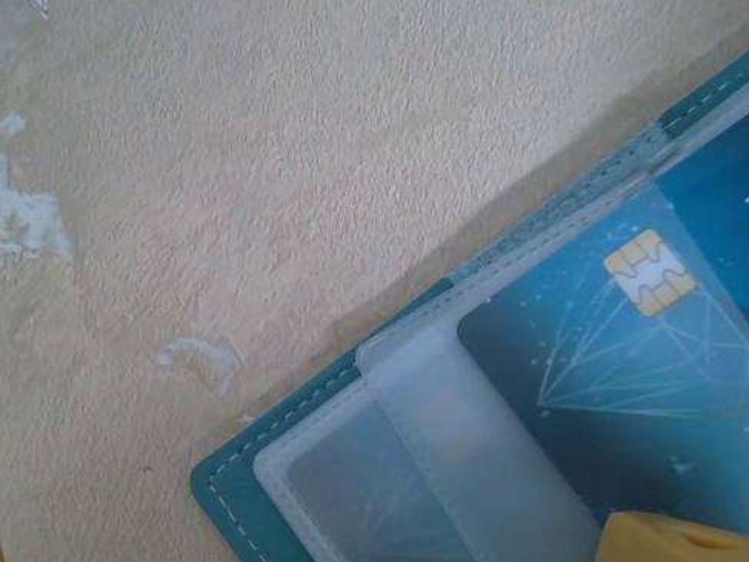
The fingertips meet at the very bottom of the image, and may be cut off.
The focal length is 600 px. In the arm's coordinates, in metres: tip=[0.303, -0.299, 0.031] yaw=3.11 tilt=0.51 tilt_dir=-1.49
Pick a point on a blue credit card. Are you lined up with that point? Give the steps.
Blue credit card: pixel (635, 351)
Spot straight below the gripper: (297, 529)
Offset right in the image ≈ 0.054 m
Offset up in the image ≈ 0.031 m
Image right, in the arm's axes = (cos(yaw), sin(yaw)) = (cos(3.11), sin(3.11)) = (-1.000, 0.032)
Image up, in the arm's axes = (-sin(yaw), cos(yaw)) = (-0.032, -1.000)
Move = offset right * image right + offset up * image up = 0.054 * (-1.000, 0.032) + 0.031 * (-0.032, -1.000) = (-0.055, -0.029) m
Target = tip + move = (0.303, -0.299) + (-0.055, -0.029) = (0.248, -0.328) m
Distance to move = sqrt((-0.055)^2 + (-0.029)^2) = 0.062 m
Lined up (within 0.02 m)? 0.062 >= 0.02, so no
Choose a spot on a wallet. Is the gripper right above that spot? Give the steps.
Wallet: pixel (416, 507)
Spot straight below the gripper: (297, 529)
Offset right in the image ≈ 0.020 m
Offset up in the image ≈ 0.005 m
Image right, in the arm's axes = (cos(yaw), sin(yaw)) = (cos(3.11), sin(3.11)) = (-1.000, 0.032)
Image up, in the arm's axes = (-sin(yaw), cos(yaw)) = (-0.032, -1.000)
Move = offset right * image right + offset up * image up = 0.020 * (-1.000, 0.032) + 0.005 * (-0.032, -1.000) = (-0.020, -0.004) m
Target = tip + move = (0.303, -0.299) + (-0.020, -0.004) = (0.283, -0.303) m
Distance to move = sqrt((-0.020)^2 + (-0.004)^2) = 0.02040 m
Lined up (within 0.02 m)? 0.02040 >= 0.02, so no
